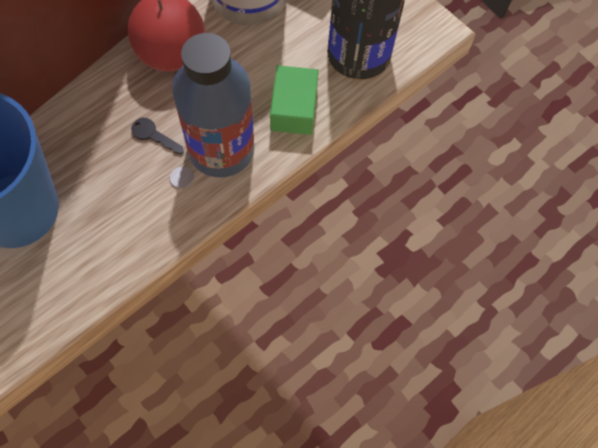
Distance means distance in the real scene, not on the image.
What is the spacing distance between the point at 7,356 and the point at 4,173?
0.137 meters

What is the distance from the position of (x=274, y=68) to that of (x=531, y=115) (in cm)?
113.8

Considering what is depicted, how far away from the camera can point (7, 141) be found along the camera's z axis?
477 millimetres

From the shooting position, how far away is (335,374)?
130.8 cm

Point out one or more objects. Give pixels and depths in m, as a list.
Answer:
- coin [181,177]: 0.516 m
- bottle [214,106]: 0.438 m

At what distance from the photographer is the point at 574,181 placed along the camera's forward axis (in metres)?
1.485

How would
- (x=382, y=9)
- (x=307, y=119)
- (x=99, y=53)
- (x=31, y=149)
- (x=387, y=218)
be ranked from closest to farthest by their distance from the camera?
1. (x=31, y=149)
2. (x=382, y=9)
3. (x=307, y=119)
4. (x=99, y=53)
5. (x=387, y=218)

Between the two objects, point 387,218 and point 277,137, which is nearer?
point 277,137

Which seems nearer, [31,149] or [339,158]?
[31,149]

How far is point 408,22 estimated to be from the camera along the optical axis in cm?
58.1

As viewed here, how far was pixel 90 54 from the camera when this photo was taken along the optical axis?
54.7cm

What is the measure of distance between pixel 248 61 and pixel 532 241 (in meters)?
1.029

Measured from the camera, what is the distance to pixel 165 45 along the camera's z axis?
0.513 metres

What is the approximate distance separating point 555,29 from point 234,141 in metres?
1.408

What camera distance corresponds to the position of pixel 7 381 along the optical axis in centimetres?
45.6

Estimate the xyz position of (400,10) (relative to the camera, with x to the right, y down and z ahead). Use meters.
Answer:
(0.073, -0.154, 0.493)

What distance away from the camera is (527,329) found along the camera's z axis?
53.24 inches

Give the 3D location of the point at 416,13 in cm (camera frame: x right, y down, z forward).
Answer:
(10.1, -18.1, 58.6)
